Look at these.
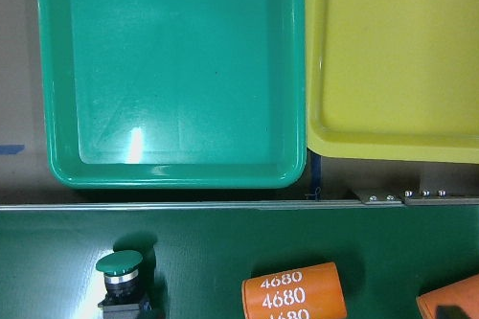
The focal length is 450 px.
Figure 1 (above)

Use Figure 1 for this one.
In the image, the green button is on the left.
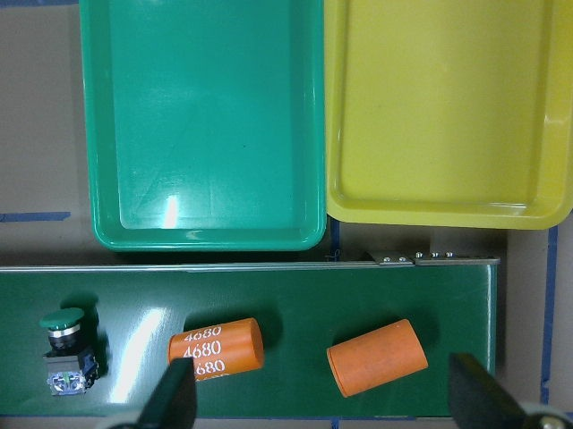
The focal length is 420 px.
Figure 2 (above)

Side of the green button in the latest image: left.
